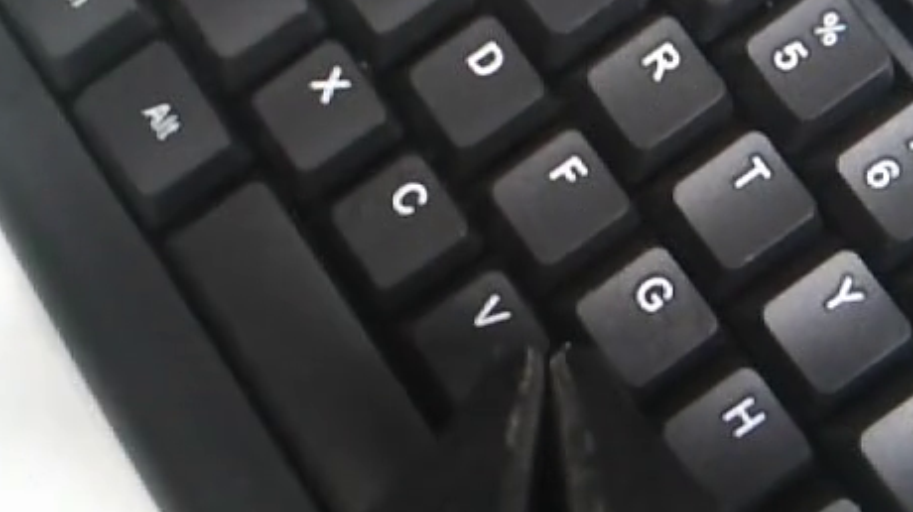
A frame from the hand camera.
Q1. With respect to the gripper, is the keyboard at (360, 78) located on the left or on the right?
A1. Relative to the gripper, the keyboard is on the left.

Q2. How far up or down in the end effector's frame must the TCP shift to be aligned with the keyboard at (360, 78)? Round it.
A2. The gripper's vertical error to the keyboard at (360, 78), expressed in its own frame, is 4 centimetres up.

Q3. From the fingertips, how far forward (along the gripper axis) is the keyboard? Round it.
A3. Projected onto the approach axis, the distance from the fingertips to the keyboard comes to 3 centimetres.

